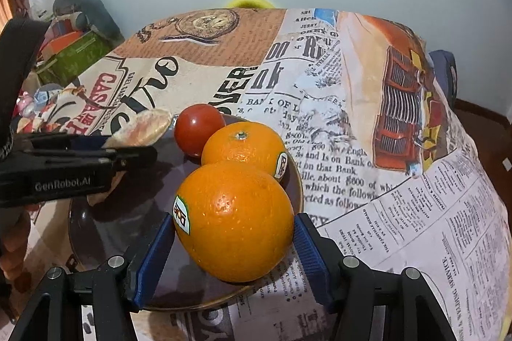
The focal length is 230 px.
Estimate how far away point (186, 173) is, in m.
0.20
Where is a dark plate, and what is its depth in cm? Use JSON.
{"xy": [101, 230], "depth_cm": 15.5}
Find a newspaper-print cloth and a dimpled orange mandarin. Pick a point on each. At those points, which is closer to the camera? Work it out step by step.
Newspaper-print cloth: at (397, 184), depth ≈ 15.0 cm
Dimpled orange mandarin: at (239, 211), depth ≈ 9.3 cm
Comparison: 9.3 < 15.0
Closer: dimpled orange mandarin
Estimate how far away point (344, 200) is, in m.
0.15
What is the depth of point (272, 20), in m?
0.38
